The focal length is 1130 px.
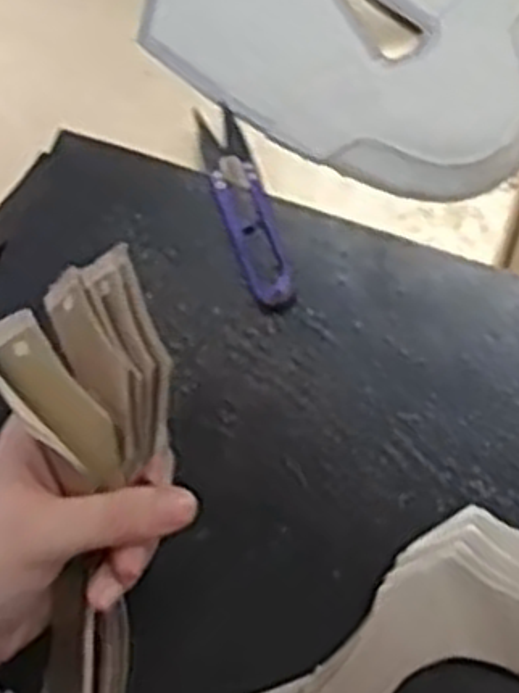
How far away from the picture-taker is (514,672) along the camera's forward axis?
18.06 inches

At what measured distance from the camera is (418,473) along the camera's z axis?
19.17 inches

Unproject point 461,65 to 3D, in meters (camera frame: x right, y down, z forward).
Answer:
(0.097, -0.135, 0.528)

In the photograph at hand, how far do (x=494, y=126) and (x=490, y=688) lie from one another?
0.814 feet

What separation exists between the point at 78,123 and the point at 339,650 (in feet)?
0.853

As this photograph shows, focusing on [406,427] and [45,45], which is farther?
[45,45]

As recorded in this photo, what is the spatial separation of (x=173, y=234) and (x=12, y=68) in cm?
11.9

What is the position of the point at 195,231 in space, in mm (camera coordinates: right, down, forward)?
(-28, -52, 508)

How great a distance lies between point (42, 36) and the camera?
545 mm

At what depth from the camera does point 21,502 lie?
431 millimetres

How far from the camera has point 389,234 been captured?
51.2 cm

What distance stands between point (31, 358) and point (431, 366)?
17.0 centimetres

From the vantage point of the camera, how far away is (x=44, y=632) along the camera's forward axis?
47.0cm

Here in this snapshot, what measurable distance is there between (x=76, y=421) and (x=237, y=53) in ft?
0.687

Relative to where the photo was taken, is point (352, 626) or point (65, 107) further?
point (65, 107)

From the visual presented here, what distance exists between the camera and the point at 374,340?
0.497 metres

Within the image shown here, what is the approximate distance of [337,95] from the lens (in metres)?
0.534

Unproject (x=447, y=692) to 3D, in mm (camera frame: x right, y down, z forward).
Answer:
(76, 138, 466)

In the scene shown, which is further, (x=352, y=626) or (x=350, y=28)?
(x=350, y=28)

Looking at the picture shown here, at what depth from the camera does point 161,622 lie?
1.587ft

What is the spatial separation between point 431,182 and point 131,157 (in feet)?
0.461
